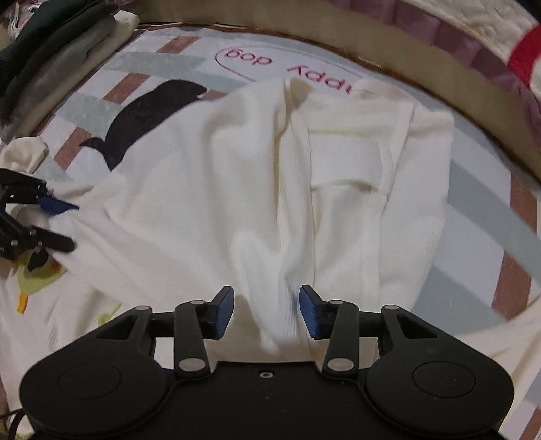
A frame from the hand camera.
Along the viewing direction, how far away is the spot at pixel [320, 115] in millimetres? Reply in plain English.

About 243 mm.

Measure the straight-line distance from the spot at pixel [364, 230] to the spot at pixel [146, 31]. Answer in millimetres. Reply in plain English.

Estimated: 665 mm.

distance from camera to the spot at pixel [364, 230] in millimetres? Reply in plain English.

175 mm, roughly.

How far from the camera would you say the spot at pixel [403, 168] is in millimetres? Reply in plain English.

The spot at pixel [403, 168] sits about 221 mm away.

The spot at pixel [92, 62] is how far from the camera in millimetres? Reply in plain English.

It's about 363 mm away.

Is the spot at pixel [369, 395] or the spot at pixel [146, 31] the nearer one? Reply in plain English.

It's the spot at pixel [369, 395].

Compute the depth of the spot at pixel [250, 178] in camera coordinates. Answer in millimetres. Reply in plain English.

It's about 172 mm away.

